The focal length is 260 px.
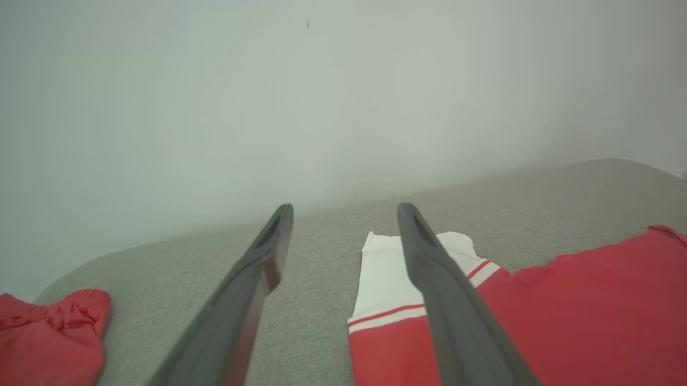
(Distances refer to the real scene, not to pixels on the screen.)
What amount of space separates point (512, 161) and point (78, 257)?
95.3 cm

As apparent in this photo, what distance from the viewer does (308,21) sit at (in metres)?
0.378

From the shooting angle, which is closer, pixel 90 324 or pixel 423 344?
pixel 423 344

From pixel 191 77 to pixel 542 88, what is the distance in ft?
2.236

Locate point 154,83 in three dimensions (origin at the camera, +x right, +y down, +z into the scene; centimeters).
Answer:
(-28.0, -17.9, 36.5)

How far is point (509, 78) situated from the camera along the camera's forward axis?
50.9 centimetres

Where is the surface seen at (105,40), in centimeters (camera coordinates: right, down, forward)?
(-32.4, -22.3, 32.5)

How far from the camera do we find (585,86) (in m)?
0.565

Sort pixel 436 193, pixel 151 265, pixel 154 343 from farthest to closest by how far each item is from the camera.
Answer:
pixel 436 193, pixel 151 265, pixel 154 343

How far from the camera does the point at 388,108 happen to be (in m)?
0.478

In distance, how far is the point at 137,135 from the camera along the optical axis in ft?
1.284

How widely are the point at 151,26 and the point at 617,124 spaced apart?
104.9cm

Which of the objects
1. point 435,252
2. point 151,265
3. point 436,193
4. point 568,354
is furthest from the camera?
point 436,193

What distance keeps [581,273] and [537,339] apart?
0.344 ft

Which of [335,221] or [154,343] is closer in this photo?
[154,343]

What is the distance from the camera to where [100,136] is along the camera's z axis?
377mm

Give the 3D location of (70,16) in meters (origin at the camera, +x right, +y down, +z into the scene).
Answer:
(-0.356, -0.245, 0.301)

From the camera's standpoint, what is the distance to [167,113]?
1.275ft

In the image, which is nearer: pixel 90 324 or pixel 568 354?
pixel 568 354

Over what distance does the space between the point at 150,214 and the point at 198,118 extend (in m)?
0.204

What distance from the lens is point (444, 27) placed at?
430 mm

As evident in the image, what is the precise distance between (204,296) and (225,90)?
1.006ft

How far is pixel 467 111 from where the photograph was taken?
52.3cm
